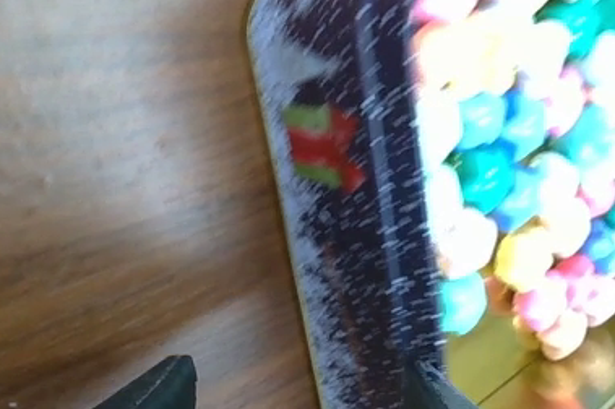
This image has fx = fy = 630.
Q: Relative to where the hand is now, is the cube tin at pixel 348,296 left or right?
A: I'm going with right.
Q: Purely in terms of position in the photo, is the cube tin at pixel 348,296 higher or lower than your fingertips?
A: The cube tin at pixel 348,296 is higher in the photo.
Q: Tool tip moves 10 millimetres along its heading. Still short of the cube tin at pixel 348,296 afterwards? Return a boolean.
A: true
